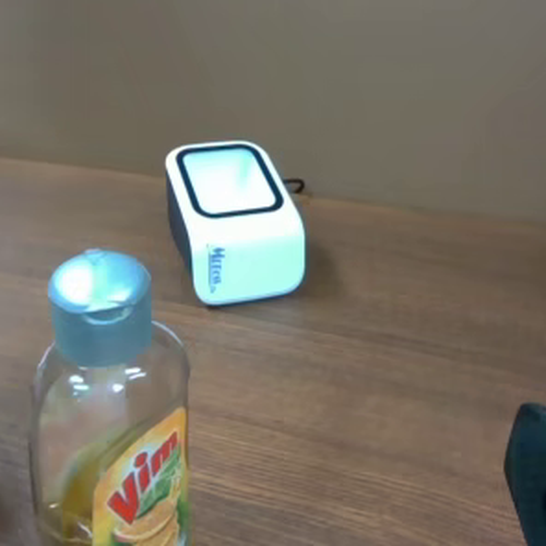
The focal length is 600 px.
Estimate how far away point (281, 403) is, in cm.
36.3
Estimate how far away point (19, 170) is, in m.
0.693
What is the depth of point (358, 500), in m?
0.300
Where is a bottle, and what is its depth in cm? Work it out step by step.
Position in the image: (107, 447)
Edges: (35, 398), (184, 397)
Size in the image = sqrt((184 - 35)^2 + (398 - 397)^2) = 149 px
Physical size: about 4.9 cm
Depth = focal length * physical size / size in the image = 600 * 4.9 / 149 = 19.7 cm
